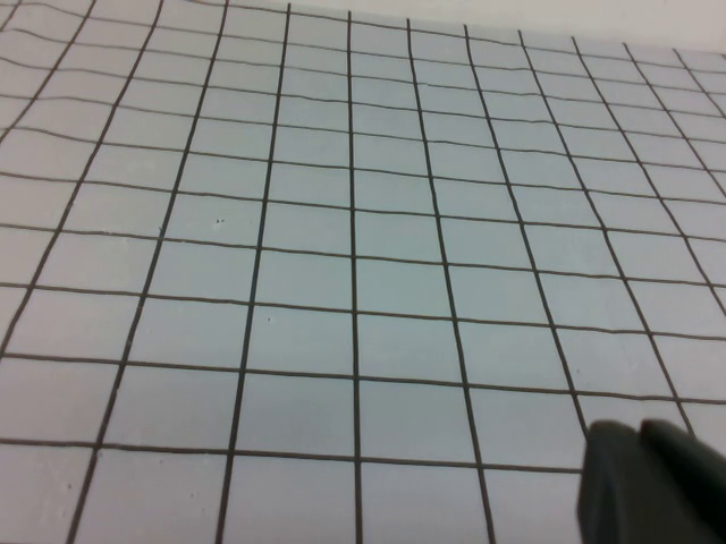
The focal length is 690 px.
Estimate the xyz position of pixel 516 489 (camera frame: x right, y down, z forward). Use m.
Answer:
(0.077, 0.101, 0.344)

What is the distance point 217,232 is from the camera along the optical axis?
446 mm

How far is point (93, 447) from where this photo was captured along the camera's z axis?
325mm

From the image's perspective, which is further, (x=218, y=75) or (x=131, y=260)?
(x=218, y=75)

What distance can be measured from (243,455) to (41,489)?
0.292 feet

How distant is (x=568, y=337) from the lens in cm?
42.8

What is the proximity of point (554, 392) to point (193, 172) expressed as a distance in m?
0.28

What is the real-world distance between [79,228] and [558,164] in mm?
374

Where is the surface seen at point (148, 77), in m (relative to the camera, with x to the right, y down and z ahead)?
(-0.175, -0.172, 0.571)

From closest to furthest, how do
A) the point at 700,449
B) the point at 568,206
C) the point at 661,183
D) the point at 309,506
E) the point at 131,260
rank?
the point at 700,449 → the point at 309,506 → the point at 131,260 → the point at 568,206 → the point at 661,183

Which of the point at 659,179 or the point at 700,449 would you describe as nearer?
the point at 700,449

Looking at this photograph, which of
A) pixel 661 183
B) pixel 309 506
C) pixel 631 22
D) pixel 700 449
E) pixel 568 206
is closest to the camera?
pixel 700 449

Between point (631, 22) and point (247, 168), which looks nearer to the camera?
point (247, 168)

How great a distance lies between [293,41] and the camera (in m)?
0.66

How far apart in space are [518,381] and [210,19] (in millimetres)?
471

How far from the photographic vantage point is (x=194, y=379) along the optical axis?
1.183 feet

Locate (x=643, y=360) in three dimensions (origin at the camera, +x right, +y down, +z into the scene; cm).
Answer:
(17.2, 4.5, 42.3)

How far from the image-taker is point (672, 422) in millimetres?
392

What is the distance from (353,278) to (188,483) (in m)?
0.17

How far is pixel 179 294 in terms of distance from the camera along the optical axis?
1.320ft

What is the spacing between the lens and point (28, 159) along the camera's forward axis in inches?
18.55

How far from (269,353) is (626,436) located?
0.29 metres

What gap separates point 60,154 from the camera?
479mm
